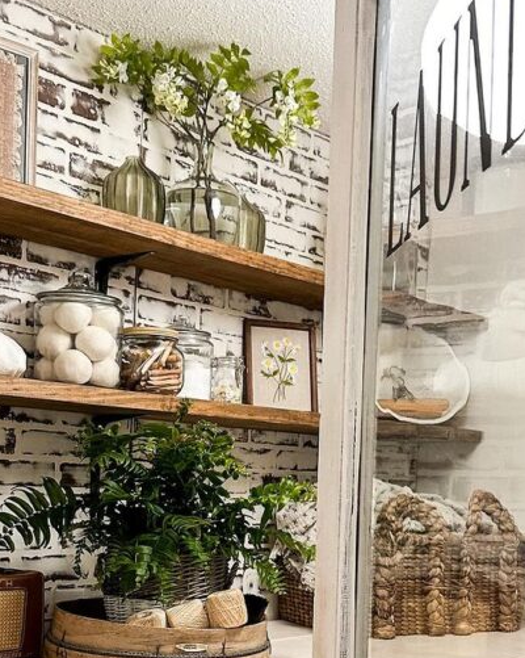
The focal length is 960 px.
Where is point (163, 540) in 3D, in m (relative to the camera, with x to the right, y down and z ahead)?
(-0.19, 0.41, 1.82)

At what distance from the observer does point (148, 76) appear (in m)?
2.40

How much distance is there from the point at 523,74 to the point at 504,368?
18cm

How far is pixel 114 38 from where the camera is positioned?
2.37 metres

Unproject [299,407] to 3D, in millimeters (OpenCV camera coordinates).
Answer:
(105, 223, 2699)

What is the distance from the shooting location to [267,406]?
2.62 meters

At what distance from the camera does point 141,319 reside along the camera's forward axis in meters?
2.42

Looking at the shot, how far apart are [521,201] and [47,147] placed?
5.99ft

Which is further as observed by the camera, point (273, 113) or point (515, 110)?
point (273, 113)

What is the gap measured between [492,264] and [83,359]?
149cm

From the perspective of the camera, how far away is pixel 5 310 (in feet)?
7.10

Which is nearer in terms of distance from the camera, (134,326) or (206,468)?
(206,468)

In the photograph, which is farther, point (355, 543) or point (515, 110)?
point (355, 543)

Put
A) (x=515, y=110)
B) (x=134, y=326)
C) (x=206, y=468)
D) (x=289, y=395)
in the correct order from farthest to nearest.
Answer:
(x=289, y=395)
(x=134, y=326)
(x=206, y=468)
(x=515, y=110)

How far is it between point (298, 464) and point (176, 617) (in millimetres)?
994

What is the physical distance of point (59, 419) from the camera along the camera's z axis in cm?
224

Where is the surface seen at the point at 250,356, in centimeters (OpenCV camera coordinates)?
(-3, 8, 266)

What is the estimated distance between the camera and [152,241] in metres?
2.17

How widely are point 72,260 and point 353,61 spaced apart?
1.44 m

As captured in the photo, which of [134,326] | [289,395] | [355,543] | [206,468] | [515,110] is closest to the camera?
[515,110]

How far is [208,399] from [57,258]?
1.60 feet

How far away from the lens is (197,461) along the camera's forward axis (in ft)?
6.23

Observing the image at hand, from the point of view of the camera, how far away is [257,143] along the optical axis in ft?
8.46
